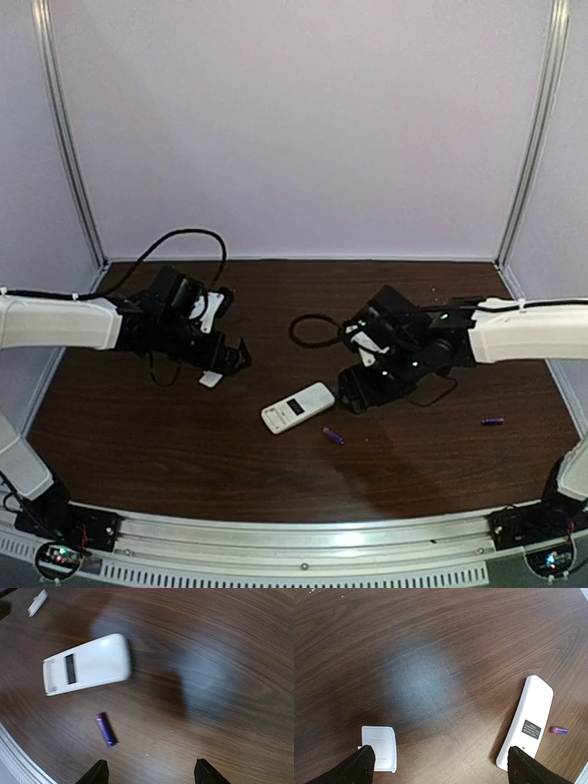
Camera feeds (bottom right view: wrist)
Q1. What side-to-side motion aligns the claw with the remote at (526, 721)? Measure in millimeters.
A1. right: 109 mm

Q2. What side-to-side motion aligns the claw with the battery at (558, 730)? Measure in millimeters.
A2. right: 192 mm

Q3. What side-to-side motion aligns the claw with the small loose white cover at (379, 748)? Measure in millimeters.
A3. left: 62 mm

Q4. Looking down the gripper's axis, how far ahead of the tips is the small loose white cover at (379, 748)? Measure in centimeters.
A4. 3.8 cm

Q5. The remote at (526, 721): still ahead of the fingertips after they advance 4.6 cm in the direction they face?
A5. yes

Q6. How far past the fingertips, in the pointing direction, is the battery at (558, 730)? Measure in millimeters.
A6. 85 mm

